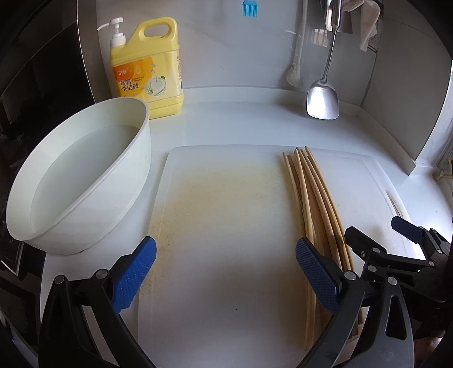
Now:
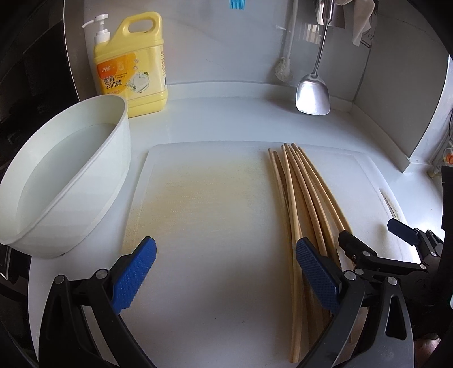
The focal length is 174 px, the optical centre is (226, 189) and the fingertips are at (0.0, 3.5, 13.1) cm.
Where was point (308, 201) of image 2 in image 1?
[320, 202]
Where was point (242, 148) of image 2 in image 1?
[257, 152]
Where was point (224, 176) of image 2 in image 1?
[242, 178]
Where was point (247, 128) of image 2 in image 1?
[261, 132]
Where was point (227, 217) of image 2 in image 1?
[245, 216]
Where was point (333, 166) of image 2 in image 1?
[341, 169]
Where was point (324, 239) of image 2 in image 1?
[334, 237]
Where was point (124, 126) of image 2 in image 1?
[147, 129]
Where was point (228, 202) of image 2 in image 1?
[247, 202]
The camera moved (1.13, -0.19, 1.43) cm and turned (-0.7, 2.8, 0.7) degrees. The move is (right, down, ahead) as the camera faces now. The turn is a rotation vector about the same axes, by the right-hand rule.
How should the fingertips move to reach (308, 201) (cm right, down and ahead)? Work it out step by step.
In image 1: (320, 202)
Lens distortion: too large to triangulate
Depth ≈ 16.8 cm
Right of the camera ≈ 8.6 cm
Down from the camera ≈ 1.2 cm
Offset = (right, down, depth) − fingertips = (8.6, 1.2, 16.8) − (0.0, 3.5, 13.1) = (8.6, -2.3, 3.7) cm
Between the fingers? no
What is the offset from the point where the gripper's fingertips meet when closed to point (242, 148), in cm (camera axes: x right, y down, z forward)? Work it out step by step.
In image 1: (257, 152)
Lens distortion: small
Corrected for the turn = (257, 152) rotated by (0.7, -2.8, -0.7) degrees = (248, 150)
Parallax in x = 248 − 242 = 6 px, too small to triangulate
Depth ≈ 22.8 cm
Right of the camera = (x − centre x) × depth ÷ focal length = (242 − 226) × 22.8 ÷ 174 = 2.1 cm
Down from the camera = (y − centre y) × depth ÷ focal length = (148 − 189) × 22.8 ÷ 174 = -5.4 cm
Offset = (right, down, depth) − fingertips = (2.1, -5.4, 22.8) − (0.0, 3.5, 13.1) = (2.1, -8.9, 9.7) cm
Between the fingers? no
